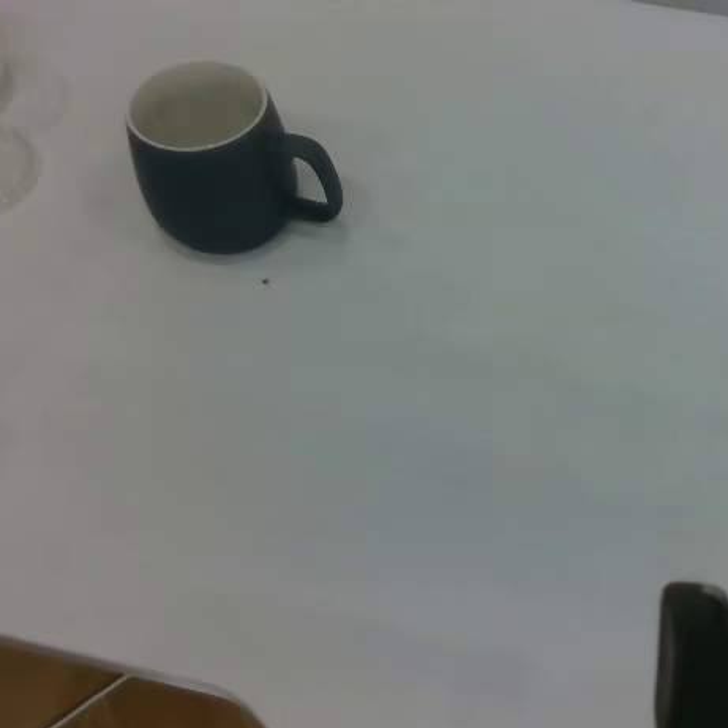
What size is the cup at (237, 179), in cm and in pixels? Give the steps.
Actual span ≈ 10.8 cm
Endpoints: (195, 62), (261, 243)
Span in the image = √((261 − 195)² + (243 − 62)²) = 193 px
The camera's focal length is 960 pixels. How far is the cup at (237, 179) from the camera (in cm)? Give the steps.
Depth = focal length × actual span / span in the image = 960 × 10.8 / 193 = 53.7 cm
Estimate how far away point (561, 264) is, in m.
0.59
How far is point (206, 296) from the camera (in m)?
0.58
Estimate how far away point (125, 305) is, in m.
0.58
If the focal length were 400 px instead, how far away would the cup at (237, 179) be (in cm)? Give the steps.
Depth = focal length × actual span / span in the image = 400 × 10.8 / 193 = 22.4 cm
